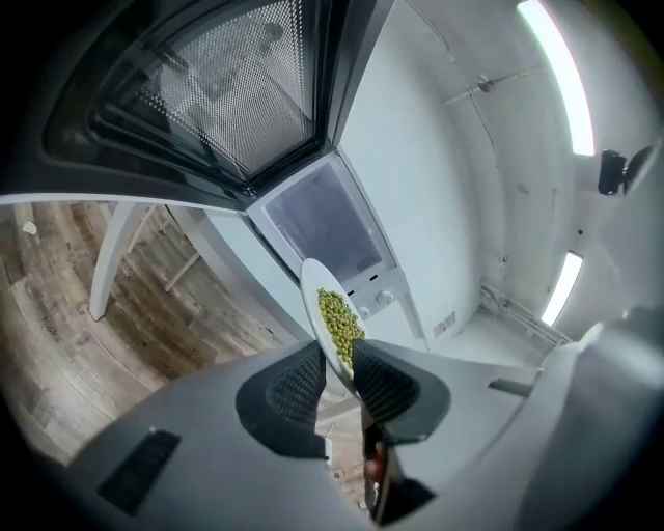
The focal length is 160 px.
farther from viewpoint the surface at (241, 263) vs the surface at (312, 254) = The surface at (312, 254).
spatial distance the surface at (301, 168) to the surface at (409, 148) = 1660 millimetres.
the surface at (241, 263) to the surface at (312, 254) dist = 189 millimetres.
sensor-to-surface at (298, 167) distance = 264 millimetres.
